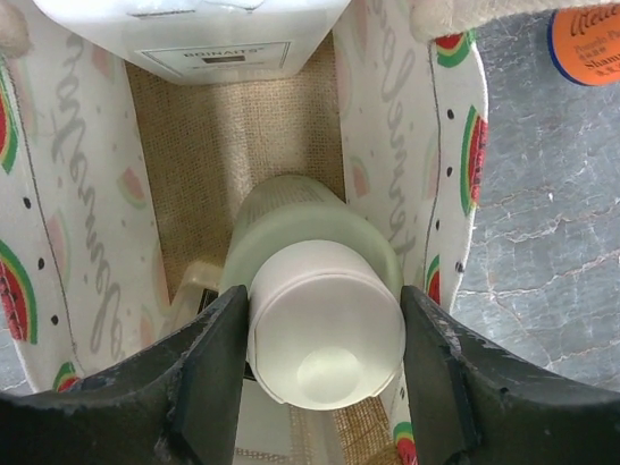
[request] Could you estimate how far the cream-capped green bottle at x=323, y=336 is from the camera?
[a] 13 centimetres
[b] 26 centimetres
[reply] [a] 13 centimetres
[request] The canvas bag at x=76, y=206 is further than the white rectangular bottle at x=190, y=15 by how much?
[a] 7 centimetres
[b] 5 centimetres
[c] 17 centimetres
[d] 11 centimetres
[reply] [a] 7 centimetres
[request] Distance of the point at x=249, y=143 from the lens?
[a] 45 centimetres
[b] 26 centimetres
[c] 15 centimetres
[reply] [b] 26 centimetres
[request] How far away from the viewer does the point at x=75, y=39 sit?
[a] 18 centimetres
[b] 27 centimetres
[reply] [a] 18 centimetres
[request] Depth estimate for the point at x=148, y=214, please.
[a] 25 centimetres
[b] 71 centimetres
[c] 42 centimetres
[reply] [a] 25 centimetres
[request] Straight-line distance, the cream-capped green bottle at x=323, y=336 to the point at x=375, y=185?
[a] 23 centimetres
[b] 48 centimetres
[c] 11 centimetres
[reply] [c] 11 centimetres
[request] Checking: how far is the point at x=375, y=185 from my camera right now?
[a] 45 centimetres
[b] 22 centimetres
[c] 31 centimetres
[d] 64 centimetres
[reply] [b] 22 centimetres
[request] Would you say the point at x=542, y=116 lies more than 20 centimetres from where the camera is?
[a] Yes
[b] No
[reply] [a] Yes
